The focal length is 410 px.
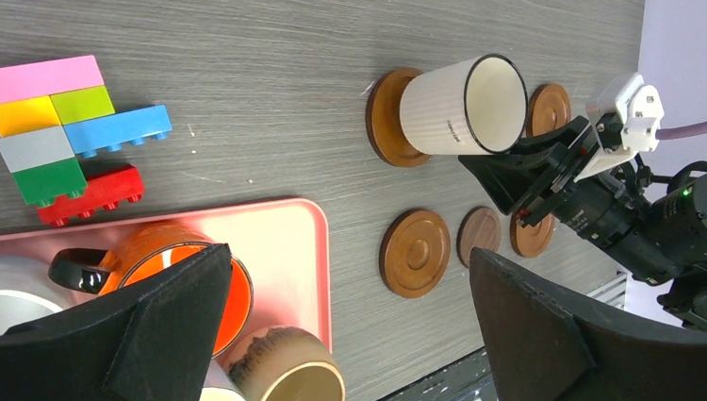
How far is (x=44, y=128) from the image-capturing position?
254mm

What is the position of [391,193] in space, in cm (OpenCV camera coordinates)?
(4.4, -0.7, 47.0)

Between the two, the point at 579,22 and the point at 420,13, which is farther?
the point at 579,22

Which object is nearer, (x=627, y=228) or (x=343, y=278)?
(x=627, y=228)

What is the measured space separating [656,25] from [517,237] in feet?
1.80

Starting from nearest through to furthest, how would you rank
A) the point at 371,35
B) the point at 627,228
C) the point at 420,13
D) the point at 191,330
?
the point at 191,330, the point at 627,228, the point at 371,35, the point at 420,13

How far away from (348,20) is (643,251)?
1.103 ft

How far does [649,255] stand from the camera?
0.33 metres

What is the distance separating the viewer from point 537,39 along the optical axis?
59.1 cm

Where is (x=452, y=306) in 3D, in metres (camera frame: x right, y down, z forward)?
(0.138, 0.146, 0.562)

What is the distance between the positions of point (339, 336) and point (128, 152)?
28.5cm

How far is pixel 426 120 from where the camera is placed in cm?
38.7

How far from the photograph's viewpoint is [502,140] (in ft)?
1.26

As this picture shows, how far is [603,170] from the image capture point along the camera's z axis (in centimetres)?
31.7

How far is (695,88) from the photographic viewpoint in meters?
0.75

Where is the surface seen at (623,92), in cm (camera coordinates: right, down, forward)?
(18.7, -7.4, 27.8)

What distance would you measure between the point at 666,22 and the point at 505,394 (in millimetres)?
946

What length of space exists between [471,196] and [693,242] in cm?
28.5

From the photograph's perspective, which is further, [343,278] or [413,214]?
[413,214]

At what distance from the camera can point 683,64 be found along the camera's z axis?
0.76 m

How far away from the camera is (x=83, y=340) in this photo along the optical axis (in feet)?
0.23

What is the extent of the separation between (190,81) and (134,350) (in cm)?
28.8

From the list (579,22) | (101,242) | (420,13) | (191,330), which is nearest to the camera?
(191,330)
